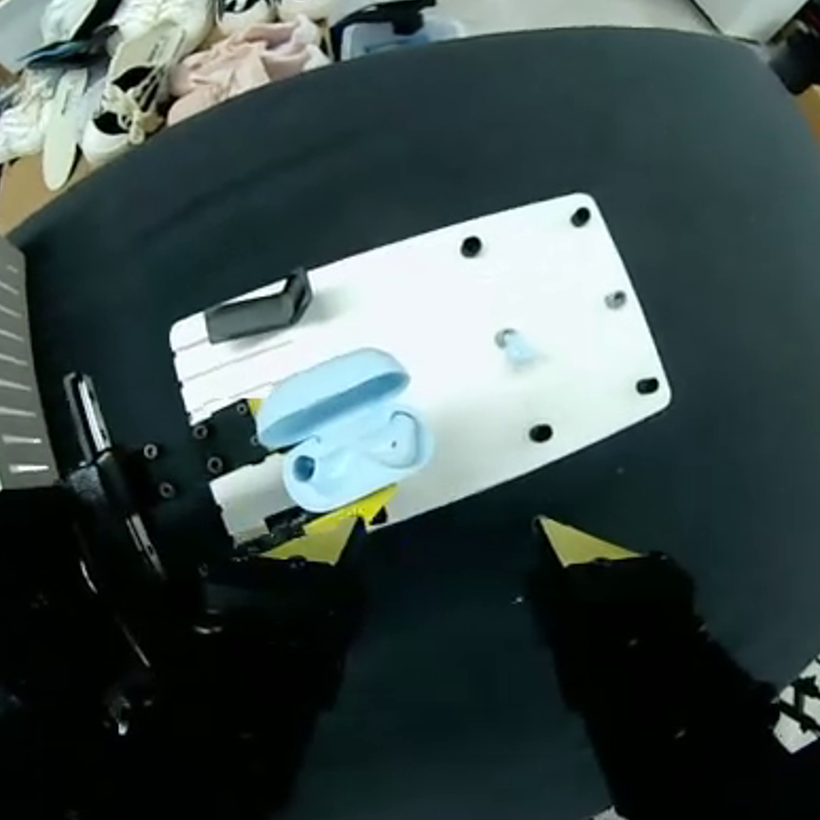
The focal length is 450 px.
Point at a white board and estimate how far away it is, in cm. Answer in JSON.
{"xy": [547, 278], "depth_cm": 27.8}
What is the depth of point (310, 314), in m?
0.26
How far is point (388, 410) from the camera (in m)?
0.14
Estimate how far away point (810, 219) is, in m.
0.34
